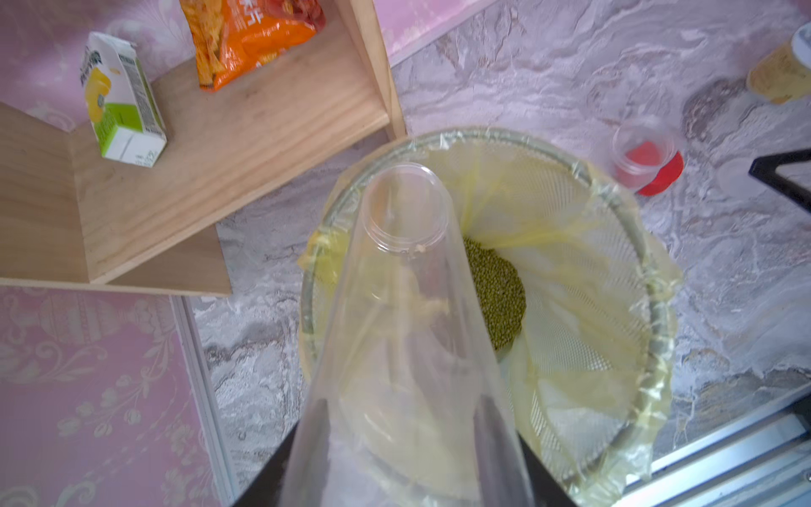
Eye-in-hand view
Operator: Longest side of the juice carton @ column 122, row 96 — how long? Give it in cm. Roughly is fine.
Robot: 15 cm
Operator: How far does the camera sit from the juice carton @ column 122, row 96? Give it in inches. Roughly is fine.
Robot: 12 in
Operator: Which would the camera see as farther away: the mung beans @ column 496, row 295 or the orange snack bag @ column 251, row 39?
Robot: The mung beans
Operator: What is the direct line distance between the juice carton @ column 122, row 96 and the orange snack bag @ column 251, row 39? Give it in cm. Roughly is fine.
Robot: 15 cm
